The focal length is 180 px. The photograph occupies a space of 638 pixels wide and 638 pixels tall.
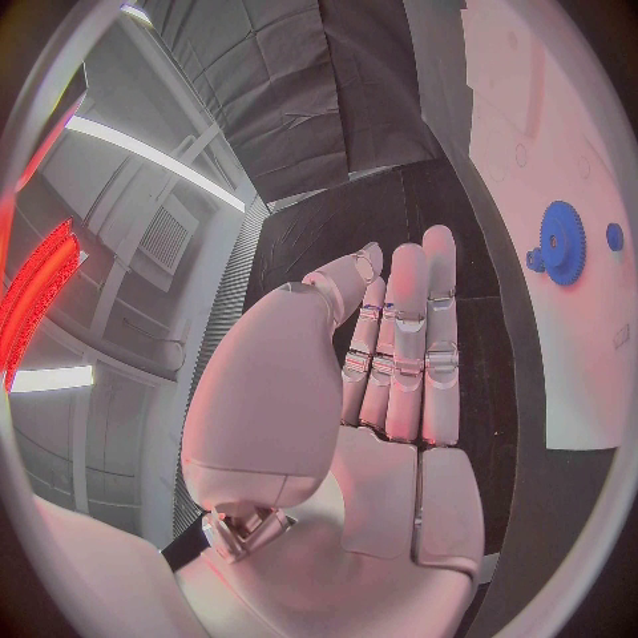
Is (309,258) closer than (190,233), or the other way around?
(309,258)

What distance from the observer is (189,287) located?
6.253 ft

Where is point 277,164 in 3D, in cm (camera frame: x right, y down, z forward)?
(-32.1, -89.1, 108.6)

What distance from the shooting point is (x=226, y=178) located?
2209 millimetres

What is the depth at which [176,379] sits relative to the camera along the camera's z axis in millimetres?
1572

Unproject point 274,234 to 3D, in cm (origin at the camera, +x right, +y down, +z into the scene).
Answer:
(-40.7, -58.7, 144.8)

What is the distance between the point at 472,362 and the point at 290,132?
4.544 feet

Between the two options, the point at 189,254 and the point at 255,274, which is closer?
the point at 255,274

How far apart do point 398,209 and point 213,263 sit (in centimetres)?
206.9

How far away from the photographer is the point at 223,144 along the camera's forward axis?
2092mm

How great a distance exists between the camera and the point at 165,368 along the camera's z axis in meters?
1.605

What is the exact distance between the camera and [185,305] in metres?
1.840

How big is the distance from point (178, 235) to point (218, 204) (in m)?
0.728

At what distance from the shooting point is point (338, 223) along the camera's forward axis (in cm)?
111.9

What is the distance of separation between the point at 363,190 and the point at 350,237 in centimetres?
33.8

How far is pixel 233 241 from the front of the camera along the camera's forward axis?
1.984 metres

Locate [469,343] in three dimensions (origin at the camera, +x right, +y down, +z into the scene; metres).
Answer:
(0.605, 0.075, 0.600)

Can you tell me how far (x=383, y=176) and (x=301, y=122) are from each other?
2.003ft

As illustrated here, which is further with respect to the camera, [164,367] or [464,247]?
[164,367]

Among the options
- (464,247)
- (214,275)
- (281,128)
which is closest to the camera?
(464,247)

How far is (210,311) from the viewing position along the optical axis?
1747mm

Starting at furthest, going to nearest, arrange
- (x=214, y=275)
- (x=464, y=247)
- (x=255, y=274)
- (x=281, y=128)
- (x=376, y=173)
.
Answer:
1. (x=214, y=275)
2. (x=255, y=274)
3. (x=376, y=173)
4. (x=281, y=128)
5. (x=464, y=247)

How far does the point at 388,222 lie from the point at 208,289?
77.14 inches
